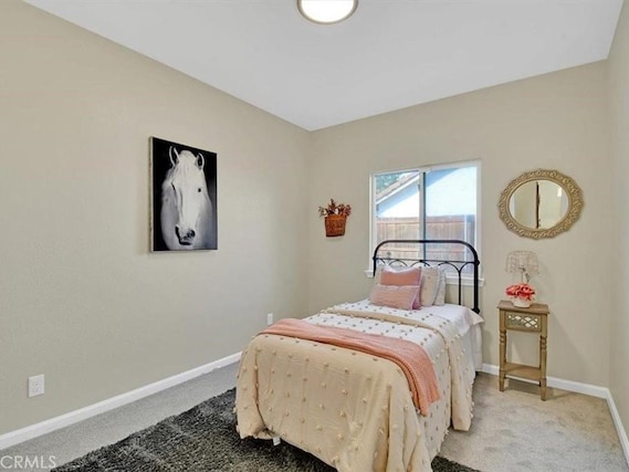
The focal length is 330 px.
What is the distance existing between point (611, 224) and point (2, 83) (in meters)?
4.28

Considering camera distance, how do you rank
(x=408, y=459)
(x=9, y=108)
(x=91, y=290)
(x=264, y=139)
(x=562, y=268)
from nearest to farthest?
1. (x=408, y=459)
2. (x=9, y=108)
3. (x=91, y=290)
4. (x=562, y=268)
5. (x=264, y=139)

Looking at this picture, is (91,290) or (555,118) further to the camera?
(555,118)

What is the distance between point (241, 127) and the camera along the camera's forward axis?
3.53 meters

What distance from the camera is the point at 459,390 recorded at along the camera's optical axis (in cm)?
219

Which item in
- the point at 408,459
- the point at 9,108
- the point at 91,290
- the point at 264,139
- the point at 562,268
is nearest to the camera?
the point at 408,459

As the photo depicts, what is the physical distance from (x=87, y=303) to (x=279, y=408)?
155 centimetres

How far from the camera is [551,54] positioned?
2627mm

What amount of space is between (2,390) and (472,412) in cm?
305

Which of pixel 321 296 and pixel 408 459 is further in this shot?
pixel 321 296

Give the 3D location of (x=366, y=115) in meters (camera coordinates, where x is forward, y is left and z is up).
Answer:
(3.93, -0.61, 1.43)

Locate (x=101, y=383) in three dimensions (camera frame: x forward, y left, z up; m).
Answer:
(2.39, 1.56, -1.07)

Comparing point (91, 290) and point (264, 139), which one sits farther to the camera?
point (264, 139)

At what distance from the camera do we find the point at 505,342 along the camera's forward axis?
2777 mm

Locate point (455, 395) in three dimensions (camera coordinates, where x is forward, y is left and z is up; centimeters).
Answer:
(218, -92, -104)

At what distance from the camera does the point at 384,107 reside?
12.1 feet

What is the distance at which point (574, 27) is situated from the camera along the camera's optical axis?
2.30 meters

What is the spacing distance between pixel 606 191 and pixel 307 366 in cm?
273

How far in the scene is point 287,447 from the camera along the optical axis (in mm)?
1981

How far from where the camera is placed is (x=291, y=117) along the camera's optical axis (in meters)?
4.04

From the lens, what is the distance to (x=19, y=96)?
79.6 inches

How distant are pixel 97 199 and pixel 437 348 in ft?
8.40

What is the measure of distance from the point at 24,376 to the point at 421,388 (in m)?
2.38
